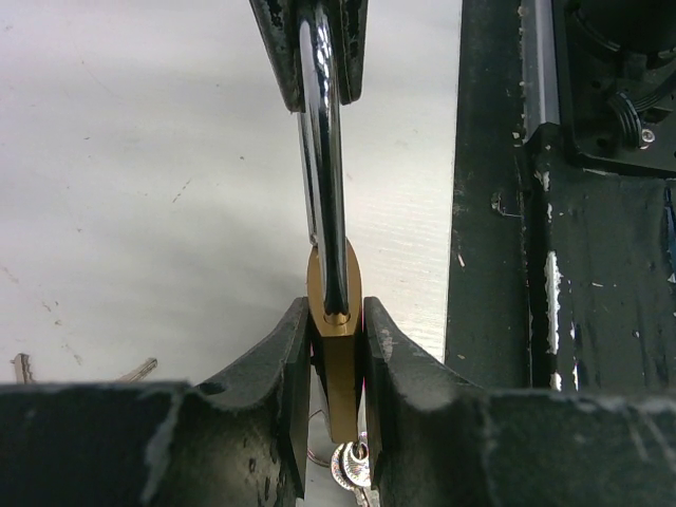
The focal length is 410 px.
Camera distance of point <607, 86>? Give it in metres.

0.223

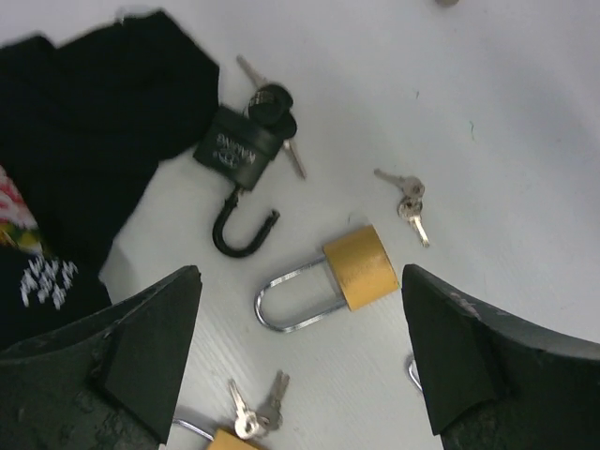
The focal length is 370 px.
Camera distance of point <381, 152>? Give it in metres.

0.313

